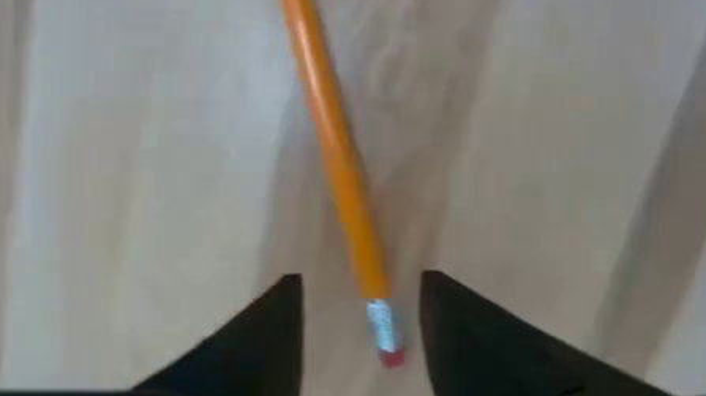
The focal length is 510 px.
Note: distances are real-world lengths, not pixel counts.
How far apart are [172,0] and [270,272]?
83 mm

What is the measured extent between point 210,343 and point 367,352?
8.4 cm

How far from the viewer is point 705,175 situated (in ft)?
0.406

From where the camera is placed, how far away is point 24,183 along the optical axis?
16.3 cm

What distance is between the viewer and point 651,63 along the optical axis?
0.122 meters

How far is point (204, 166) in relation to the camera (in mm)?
149

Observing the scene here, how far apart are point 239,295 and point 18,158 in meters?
0.088

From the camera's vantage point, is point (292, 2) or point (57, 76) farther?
point (57, 76)

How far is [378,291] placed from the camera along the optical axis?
0.457ft

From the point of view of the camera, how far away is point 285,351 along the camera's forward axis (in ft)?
0.252

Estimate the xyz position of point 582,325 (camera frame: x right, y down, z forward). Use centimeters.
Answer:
(5.9, 3.3, 13.5)

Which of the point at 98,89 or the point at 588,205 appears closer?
the point at 588,205

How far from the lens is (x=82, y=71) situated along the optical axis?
152 millimetres

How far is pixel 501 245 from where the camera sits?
0.445 feet

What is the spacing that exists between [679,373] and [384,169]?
3.55 inches

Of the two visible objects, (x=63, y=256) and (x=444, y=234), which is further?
(x=63, y=256)

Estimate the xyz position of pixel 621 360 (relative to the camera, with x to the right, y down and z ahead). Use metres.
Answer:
(0.069, 0.042, 0.135)
